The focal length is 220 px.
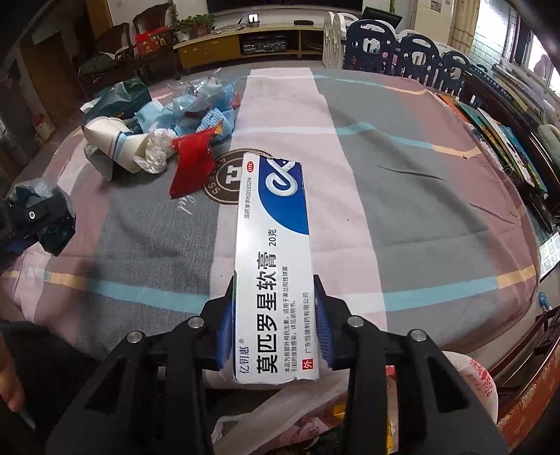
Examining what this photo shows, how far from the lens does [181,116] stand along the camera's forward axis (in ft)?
0.78

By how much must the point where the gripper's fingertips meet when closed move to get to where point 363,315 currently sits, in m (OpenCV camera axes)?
(0.061, 0.028, 0.009)

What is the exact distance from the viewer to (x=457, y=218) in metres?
0.17

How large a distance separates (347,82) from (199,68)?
2.17 meters

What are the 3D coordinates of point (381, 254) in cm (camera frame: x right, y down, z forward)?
(8.6, 2.2, 16.1)

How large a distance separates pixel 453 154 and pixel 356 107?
0.17 metres

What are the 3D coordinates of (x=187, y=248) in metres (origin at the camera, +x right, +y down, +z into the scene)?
(-0.077, 0.018, 0.173)

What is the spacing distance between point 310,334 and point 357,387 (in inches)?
2.00

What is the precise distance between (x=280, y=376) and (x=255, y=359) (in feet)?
0.05

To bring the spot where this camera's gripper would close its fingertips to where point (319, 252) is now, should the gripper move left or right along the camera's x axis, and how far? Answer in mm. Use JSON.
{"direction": "right", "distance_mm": 32}

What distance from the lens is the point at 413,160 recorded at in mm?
210

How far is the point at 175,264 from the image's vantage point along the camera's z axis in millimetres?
165

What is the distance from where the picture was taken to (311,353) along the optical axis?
0.09 metres

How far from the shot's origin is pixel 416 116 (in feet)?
0.91

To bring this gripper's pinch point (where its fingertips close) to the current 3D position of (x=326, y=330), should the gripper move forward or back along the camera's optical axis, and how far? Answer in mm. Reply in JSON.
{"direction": "back", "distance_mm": 48}

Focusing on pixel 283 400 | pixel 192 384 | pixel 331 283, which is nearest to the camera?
pixel 192 384

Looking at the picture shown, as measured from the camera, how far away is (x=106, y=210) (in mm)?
204

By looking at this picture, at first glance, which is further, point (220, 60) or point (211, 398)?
point (220, 60)

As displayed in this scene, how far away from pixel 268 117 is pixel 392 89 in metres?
0.29

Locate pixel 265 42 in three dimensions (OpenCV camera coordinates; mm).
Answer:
(-118, -1790, 1521)

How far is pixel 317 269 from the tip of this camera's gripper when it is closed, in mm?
42

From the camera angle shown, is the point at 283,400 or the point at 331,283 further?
the point at 331,283

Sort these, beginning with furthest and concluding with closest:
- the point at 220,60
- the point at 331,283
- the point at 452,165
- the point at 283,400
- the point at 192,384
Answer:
the point at 220,60 → the point at 452,165 → the point at 331,283 → the point at 283,400 → the point at 192,384

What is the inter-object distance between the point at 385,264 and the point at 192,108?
0.27 metres

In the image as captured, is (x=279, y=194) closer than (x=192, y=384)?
No

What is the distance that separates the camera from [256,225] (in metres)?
0.12

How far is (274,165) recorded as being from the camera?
5.46 inches
